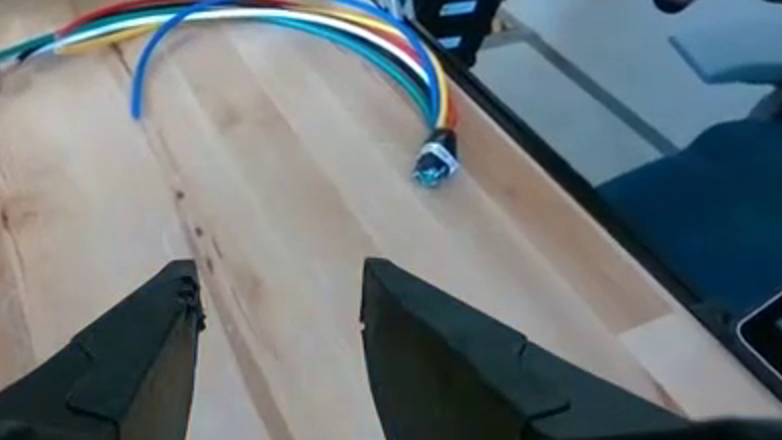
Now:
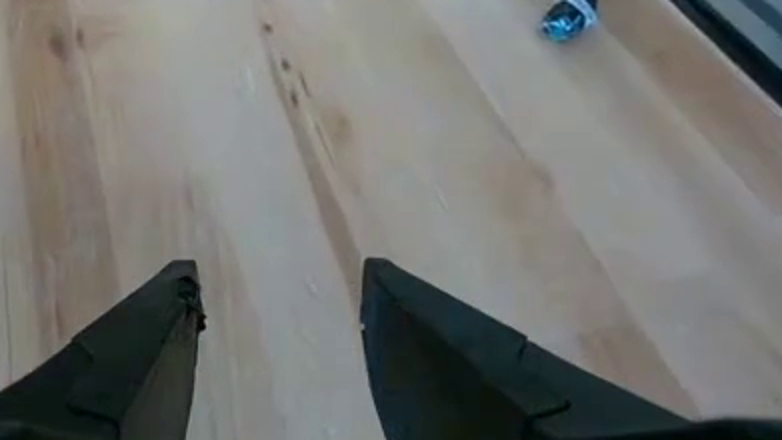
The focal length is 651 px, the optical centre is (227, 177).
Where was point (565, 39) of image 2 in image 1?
[434, 184]
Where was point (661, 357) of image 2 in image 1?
out of view
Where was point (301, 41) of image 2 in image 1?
[210, 204]
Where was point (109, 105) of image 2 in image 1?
[38, 286]
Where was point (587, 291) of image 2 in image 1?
hidden
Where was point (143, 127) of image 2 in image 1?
[73, 307]
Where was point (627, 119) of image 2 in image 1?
[491, 255]
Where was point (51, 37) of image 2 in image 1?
out of view
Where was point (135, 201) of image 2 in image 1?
hidden
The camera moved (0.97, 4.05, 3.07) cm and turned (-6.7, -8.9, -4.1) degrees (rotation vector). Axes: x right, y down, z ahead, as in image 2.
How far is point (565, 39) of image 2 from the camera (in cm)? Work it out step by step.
In image 1: (434, 184)
Lens distortion: small
Corrected for the turn = (434, 184) rotated by (6.7, 8.9, 4.1) degrees = (555, 125)
Parallax in y = 125 - 39 = 86 px
Pixels from centre = 125 - 177 = -52 px
Depth = (focal length × move down - pixels from centre × move ahead) / parallax = (651 × 4.05 - (-52) × 3.07) / 86 = (2636.55 - (-159.64)) / 86 = 2796.19 / 86 = 32.5 cm
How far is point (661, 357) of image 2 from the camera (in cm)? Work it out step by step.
In image 1: out of view, so can't triangulate
Depth ≈ 22.2 cm
